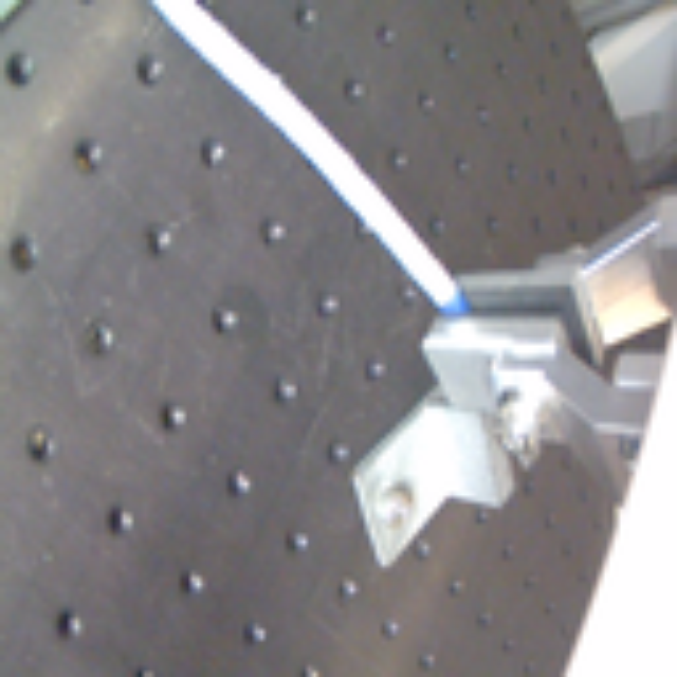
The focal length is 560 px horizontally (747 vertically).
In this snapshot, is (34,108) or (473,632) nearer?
(34,108)

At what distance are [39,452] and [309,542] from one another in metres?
0.083

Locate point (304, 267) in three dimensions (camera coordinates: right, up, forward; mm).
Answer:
(-9, 16, 167)

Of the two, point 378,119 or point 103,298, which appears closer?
point 103,298

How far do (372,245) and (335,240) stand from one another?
1.5 centimetres

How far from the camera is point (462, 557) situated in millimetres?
210

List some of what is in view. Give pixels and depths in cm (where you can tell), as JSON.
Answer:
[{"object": "cable", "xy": [319, 161]}, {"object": "grey clip", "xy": [436, 473], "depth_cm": 19.5}]

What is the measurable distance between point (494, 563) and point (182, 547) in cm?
13.9

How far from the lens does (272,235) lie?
162 mm

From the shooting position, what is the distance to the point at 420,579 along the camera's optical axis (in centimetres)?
19.6

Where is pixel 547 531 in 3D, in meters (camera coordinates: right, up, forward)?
(0.103, -0.070, 0.249)

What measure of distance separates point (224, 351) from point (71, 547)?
57mm

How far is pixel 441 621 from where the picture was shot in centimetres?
20.4

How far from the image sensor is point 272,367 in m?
0.160

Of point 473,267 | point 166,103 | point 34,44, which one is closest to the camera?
point 34,44

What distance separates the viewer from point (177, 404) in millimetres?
143

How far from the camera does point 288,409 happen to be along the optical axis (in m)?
0.163

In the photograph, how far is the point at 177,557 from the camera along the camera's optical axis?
5.57 inches
